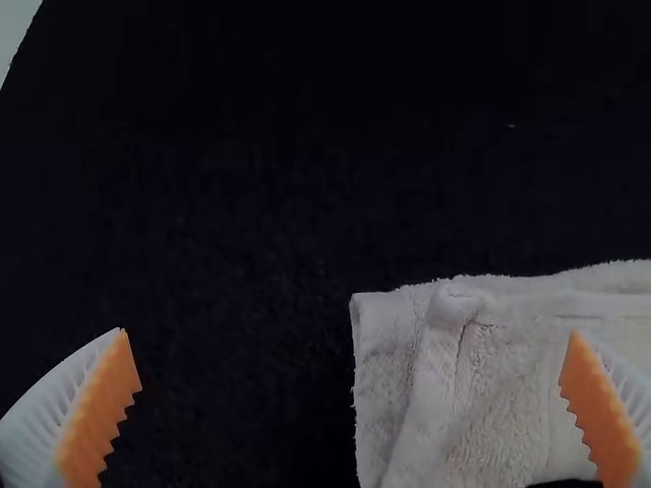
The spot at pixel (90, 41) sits 315 millimeters from the camera.
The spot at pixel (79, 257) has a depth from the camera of 241 millimeters.
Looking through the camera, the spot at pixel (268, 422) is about 211 millimeters away.
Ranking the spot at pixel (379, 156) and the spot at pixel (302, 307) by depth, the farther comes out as the spot at pixel (379, 156).
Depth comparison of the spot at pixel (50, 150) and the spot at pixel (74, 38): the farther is the spot at pixel (74, 38).
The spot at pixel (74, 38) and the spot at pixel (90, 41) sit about 18 millimeters from each other.
